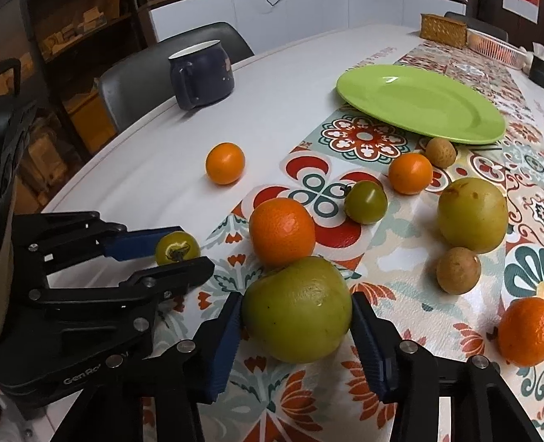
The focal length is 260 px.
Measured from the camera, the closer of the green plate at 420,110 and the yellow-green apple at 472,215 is the yellow-green apple.
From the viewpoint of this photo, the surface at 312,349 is 9 cm away.
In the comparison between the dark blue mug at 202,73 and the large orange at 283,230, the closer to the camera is the large orange.
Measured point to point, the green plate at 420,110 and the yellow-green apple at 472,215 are 20 cm apart.
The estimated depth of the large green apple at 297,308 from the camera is 9 cm.
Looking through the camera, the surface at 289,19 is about 107 cm away.
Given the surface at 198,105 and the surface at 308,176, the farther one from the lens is the surface at 198,105.
